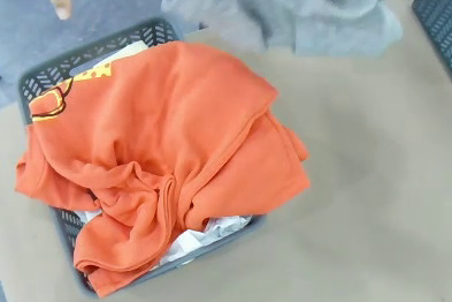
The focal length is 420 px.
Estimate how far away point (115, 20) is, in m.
1.597
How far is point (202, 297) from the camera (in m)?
0.553
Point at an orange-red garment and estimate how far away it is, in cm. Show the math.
Location: (163, 137)
Edge pixels: (107, 65), (191, 229)
Size in the image = sqrt((191 - 107)^2 + (229 - 65)^2) = 184 px
True size ≈ 19.6 cm
Depth = focal length * true size / size in the image = 420 * 19.6 / 184 = 44.7 cm
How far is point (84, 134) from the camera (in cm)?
42.9
